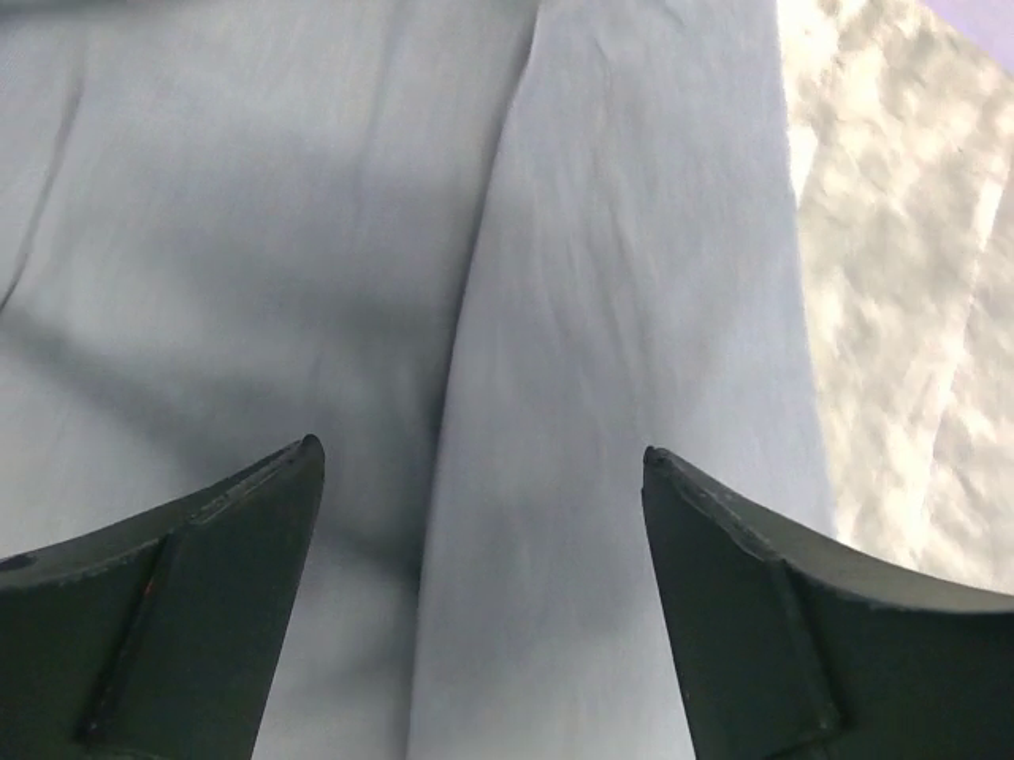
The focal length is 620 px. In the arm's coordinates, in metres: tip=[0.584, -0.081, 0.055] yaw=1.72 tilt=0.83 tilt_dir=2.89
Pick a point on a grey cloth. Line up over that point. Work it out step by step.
Grey cloth: at (270, 201)
Spot straight below the gripper: (441, 431)
Error right in the image ≈ -0.044 m
Error up in the image ≈ 0.062 m
Image right, in the arm's axes = (cos(yaw), sin(yaw)) = (cos(1.72), sin(1.72)) = (-0.149, 0.989)
Image up, in the arm's axes = (-sin(yaw), cos(yaw)) = (-0.989, -0.149)
Move = error right × image right + error up × image up = -0.044 × (-0.149, 0.989) + 0.062 × (-0.989, -0.149) = (-0.055, -0.053) m
Target = tip + move = (0.584, -0.081) + (-0.055, -0.053) = (0.529, -0.134) m
Distance to move = √((-0.055)² + (-0.053)²) = 0.076 m
Lined up before moving (within 0.02 m)? 0.076 ≥ 0.02, so no
